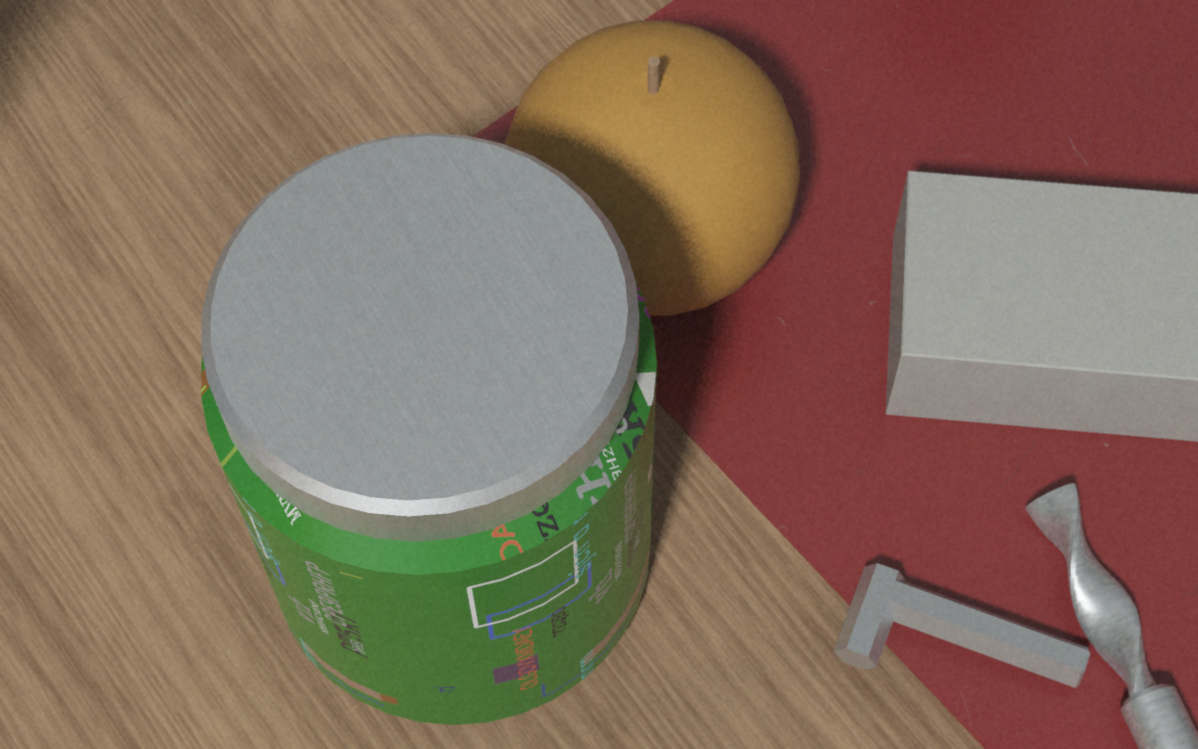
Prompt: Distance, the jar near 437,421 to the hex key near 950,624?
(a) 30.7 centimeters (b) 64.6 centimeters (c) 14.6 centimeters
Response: c

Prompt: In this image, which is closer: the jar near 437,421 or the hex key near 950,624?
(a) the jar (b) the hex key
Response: a

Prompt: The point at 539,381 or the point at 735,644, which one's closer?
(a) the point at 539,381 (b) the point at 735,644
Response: a

